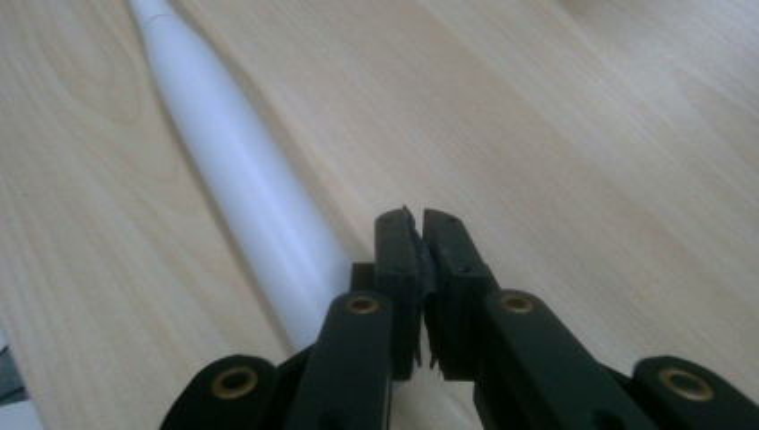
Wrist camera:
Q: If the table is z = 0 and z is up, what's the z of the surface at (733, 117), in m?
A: 0.000
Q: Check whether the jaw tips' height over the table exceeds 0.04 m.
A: no
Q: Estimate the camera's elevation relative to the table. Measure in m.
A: 0.128
